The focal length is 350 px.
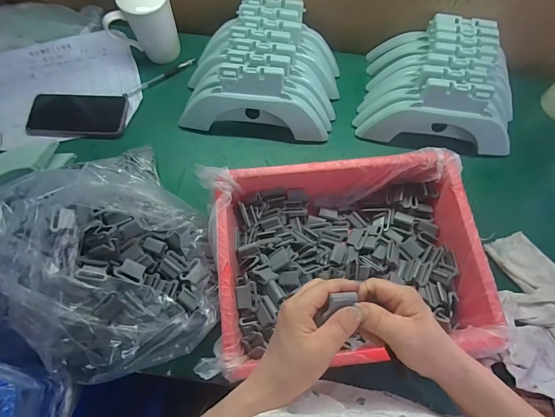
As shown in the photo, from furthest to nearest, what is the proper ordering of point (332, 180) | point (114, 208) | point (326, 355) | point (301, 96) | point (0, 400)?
point (301, 96)
point (332, 180)
point (114, 208)
point (0, 400)
point (326, 355)

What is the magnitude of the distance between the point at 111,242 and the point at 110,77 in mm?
347

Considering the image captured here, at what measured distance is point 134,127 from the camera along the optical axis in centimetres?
60.0

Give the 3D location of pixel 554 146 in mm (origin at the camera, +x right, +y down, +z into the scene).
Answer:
(473, -106, 594)

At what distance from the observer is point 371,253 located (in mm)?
508

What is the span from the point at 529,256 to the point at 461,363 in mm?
325

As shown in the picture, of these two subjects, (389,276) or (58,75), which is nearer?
(389,276)

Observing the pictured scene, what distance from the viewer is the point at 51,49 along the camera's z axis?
57.8cm

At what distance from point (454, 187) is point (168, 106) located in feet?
1.590

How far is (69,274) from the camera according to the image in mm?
417

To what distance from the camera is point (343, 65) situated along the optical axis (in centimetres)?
64.5

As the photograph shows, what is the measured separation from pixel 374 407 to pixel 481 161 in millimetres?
438

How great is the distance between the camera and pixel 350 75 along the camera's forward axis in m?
0.643

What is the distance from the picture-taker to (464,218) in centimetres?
46.7

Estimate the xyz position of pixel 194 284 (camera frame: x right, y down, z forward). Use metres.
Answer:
(-0.110, 0.100, 0.462)

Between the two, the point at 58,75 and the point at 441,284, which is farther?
the point at 58,75

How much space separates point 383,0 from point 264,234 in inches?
16.11

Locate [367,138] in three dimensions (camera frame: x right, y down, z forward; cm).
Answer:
(15.3, -11.9, 59.3)

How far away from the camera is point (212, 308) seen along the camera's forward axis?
43.1 cm

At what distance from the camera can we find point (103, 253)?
44.2cm

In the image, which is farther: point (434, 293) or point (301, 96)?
point (301, 96)

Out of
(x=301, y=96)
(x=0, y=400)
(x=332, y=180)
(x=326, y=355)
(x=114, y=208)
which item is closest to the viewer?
(x=326, y=355)

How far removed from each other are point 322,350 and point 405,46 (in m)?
0.533
